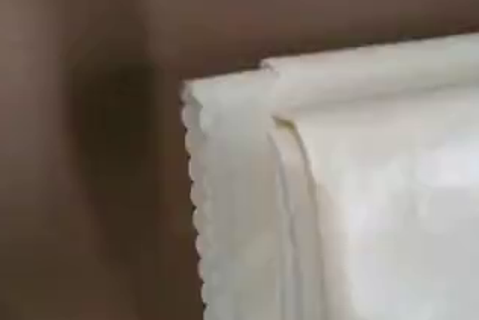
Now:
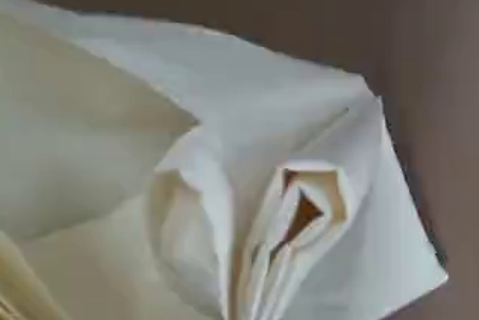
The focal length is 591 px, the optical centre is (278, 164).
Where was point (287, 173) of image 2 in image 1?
moved
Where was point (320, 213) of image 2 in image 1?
moved
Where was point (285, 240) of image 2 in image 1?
moved
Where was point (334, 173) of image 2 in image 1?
moved
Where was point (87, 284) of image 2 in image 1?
out of view
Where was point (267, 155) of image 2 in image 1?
moved
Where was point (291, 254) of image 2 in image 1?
moved
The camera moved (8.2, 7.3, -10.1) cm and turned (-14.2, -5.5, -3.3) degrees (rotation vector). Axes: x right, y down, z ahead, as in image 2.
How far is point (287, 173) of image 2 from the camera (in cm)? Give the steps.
Match in image 1: it moved, so can't triangulate
Depth ≈ 15.1 cm
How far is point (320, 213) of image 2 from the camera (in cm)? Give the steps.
Match in image 1: it moved, so can't triangulate
Depth ≈ 15.5 cm
